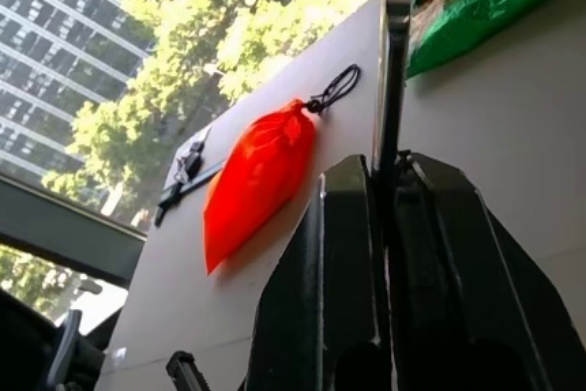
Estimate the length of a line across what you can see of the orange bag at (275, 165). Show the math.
Actual size ≈ 8.2 cm
Edge pixels: (237, 141), (302, 182)
Size in the image = √((302 − 237)² + (182 − 141)²) = 77 px
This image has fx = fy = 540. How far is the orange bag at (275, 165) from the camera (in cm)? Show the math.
Distance from the camera = focal length × actual size / size in the image = 540 × 8.2 / 77 = 57.5 cm
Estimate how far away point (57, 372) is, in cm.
96.0
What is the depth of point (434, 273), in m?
0.067
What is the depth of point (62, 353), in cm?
99.1
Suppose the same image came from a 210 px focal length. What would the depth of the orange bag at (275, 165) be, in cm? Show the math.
Distance from the camera = focal length × actual size / size in the image = 210 × 8.2 / 77 = 22.4 cm
